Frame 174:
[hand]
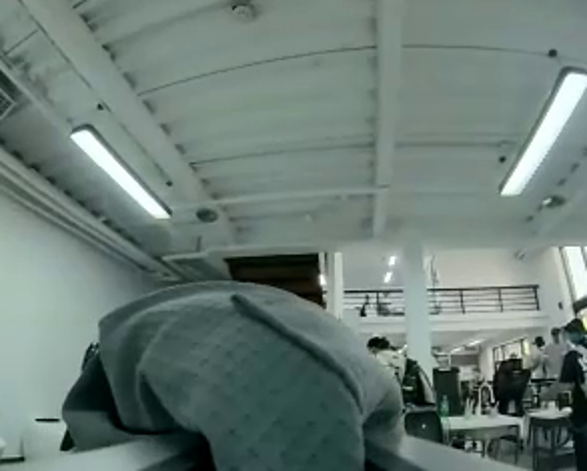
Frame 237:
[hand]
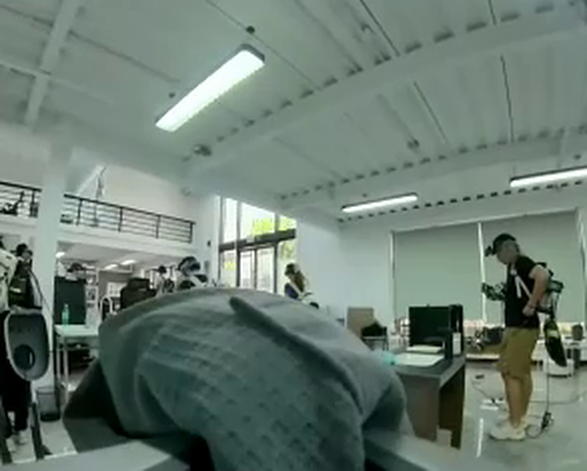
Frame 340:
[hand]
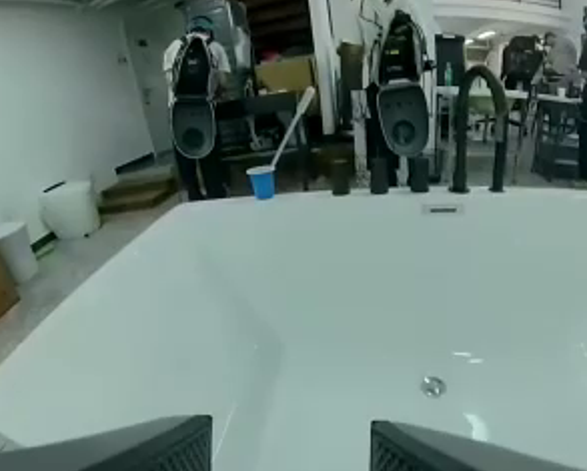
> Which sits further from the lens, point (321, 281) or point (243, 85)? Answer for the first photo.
point (321, 281)
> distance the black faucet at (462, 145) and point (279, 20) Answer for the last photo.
398 cm
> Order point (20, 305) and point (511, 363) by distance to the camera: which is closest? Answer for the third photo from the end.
point (20, 305)
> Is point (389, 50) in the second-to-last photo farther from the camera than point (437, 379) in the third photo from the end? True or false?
false
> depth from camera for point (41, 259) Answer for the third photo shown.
218 cm
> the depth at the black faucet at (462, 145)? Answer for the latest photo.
65 cm
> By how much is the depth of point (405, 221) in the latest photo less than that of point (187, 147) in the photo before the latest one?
274 cm
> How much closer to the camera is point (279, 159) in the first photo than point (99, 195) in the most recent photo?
67 cm
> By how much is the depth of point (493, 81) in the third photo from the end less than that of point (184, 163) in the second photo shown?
200 cm
